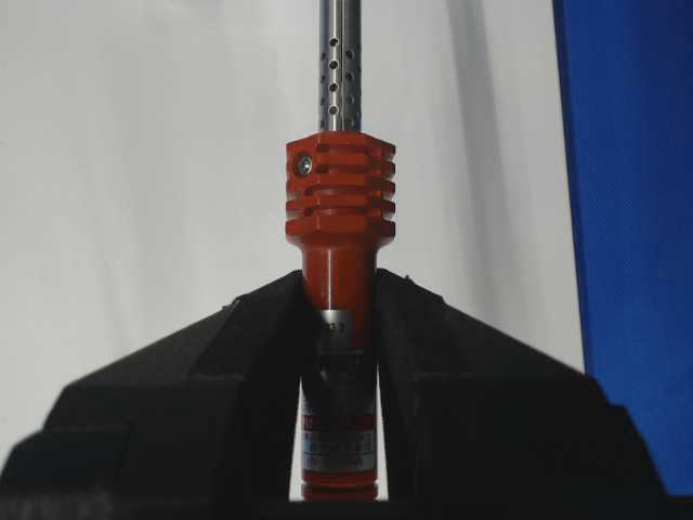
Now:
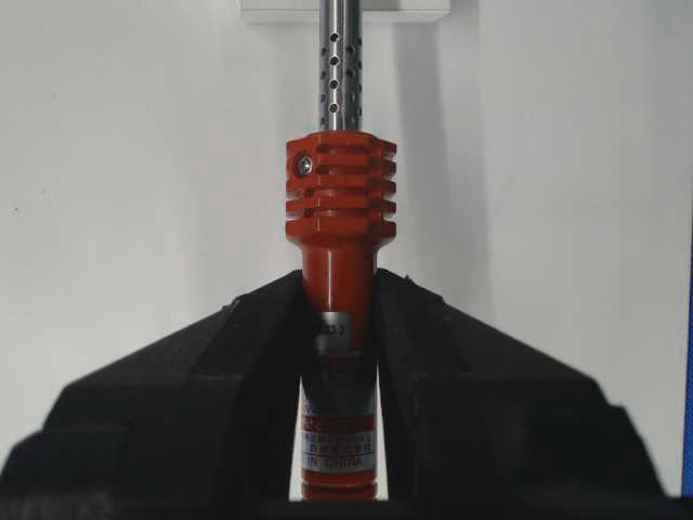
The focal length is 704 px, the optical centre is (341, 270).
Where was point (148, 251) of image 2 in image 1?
[99, 208]
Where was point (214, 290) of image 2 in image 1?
[158, 238]
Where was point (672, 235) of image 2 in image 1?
[549, 168]
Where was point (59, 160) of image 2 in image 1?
[18, 135]
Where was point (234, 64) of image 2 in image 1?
[160, 45]
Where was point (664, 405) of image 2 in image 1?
[560, 318]
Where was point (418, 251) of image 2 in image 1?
hidden
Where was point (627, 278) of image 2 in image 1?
[514, 208]
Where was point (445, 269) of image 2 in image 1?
hidden
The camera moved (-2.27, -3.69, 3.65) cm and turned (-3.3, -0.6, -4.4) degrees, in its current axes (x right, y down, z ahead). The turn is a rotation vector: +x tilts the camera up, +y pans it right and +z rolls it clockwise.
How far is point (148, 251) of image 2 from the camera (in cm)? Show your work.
In image 1: (99, 208)
Lens distortion: small
With the camera's turn undone = (99, 208) rotated by (3.3, 0.6, 4.4) degrees = (112, 149)
Parallax in y = 149 − 251 = -102 px
Pixels from centre = 149 − 270 = -121 px
Depth = (focal length × move down − pixels from centre × move ahead) / parallax = (704 × (-3.69) − (-121) × 3.65) / (-102) = (-2597.76 − (-441.65)) / (-102) = -2156.11 / (-102) = 21.1 cm
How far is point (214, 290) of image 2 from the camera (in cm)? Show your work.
In image 1: (158, 238)
Lens distortion: small
With the camera's turn undone = (158, 238) rotated by (3.3, 0.6, 4.4) degrees = (170, 184)
Parallax in y = 184 − 290 = -106 px
Pixels from centre = 184 − 270 = -86 px
Depth = (focal length × move down − pixels from centre × move ahead) / parallax = (704 × (-3.69) − (-86) × 3.65) / (-106) = (-2597.76 − (-313.9)) / (-106) = -2283.86 / (-106) = 21.5 cm
